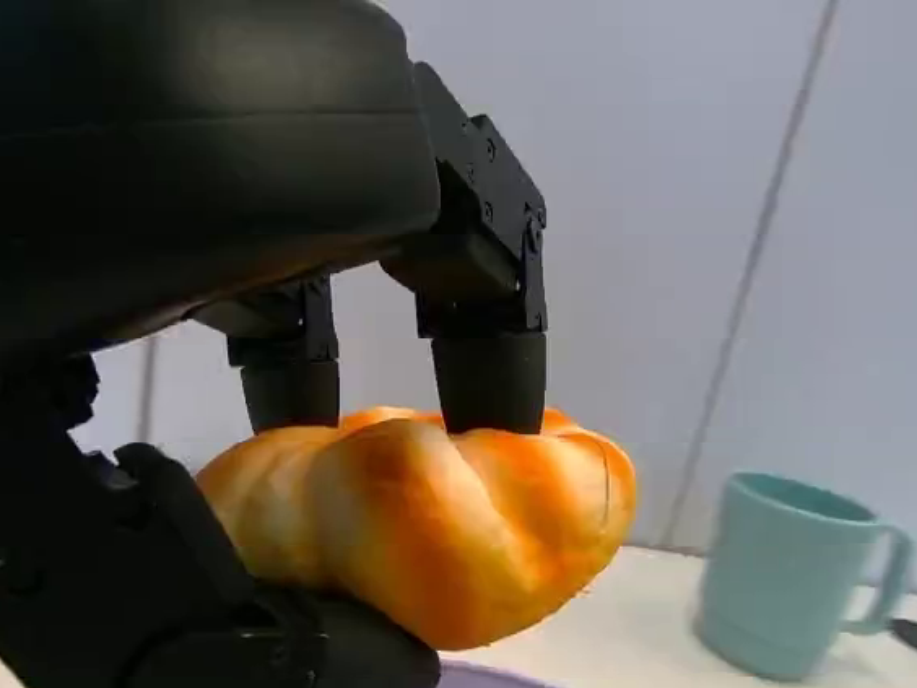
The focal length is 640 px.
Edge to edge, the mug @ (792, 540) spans 9.4 centimetres.
